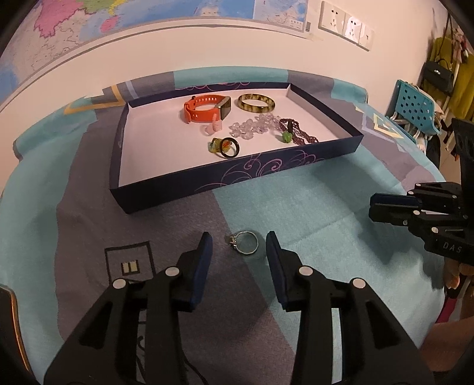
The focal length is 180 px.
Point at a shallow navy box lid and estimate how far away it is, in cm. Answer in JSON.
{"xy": [166, 189], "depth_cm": 13.5}
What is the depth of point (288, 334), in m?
0.088
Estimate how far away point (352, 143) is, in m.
0.201
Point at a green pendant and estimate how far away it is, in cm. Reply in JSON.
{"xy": [286, 137], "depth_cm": 20.9}
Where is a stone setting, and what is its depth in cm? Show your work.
Pixel: (244, 242)
Endpoints: (238, 231), (250, 255)
Span in pixels = √((250 − 238)² + (255 − 231)²) = 27 px
Physical span ≈ 2.0 cm
Distance from the camera = focal length × physical span / span in pixels = 180 × 2.0 / 27 = 13.3 cm
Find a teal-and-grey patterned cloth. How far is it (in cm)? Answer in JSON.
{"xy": [296, 201], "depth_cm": 16.0}
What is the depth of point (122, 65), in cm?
22.7
